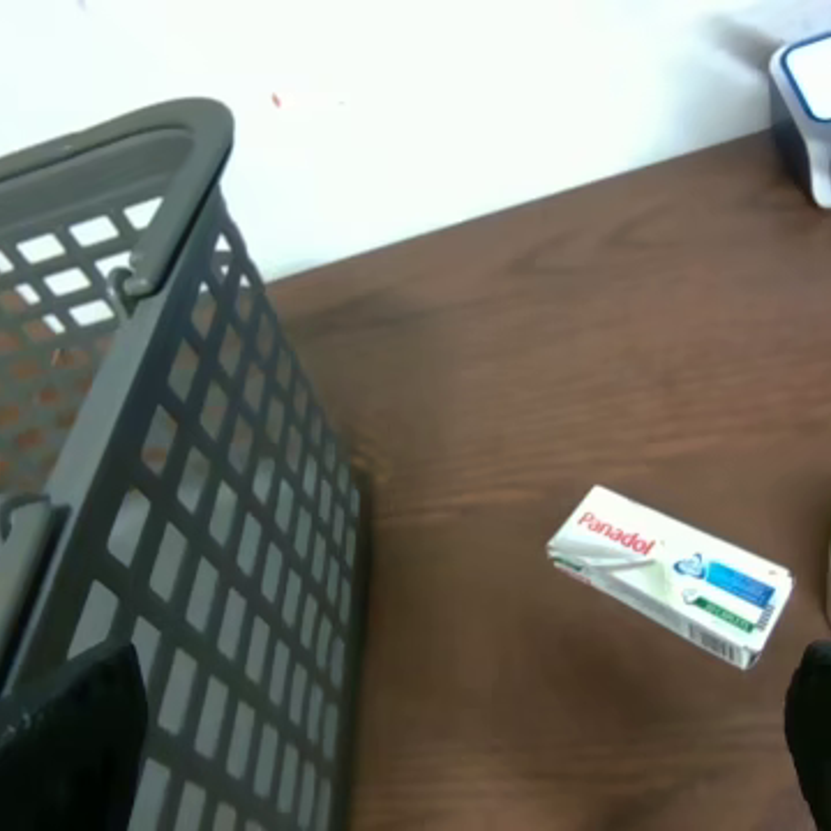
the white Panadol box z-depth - 0.394 m
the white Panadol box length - 0.121 m
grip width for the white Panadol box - 0.053 m
